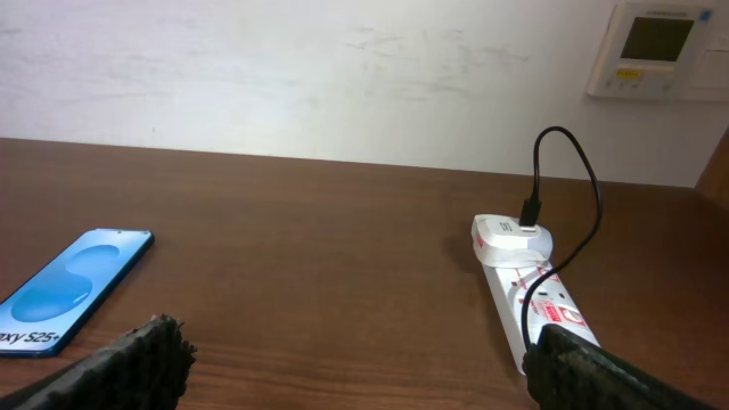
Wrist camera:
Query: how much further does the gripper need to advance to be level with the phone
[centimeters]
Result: 16.3 cm
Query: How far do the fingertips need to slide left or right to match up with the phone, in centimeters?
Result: 25.6 cm to the left
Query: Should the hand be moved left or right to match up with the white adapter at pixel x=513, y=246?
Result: right
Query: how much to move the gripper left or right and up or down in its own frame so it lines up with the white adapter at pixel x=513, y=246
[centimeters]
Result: 14.1 cm to the right / 10.9 cm down
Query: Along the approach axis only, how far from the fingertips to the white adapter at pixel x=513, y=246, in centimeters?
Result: 22.7 cm
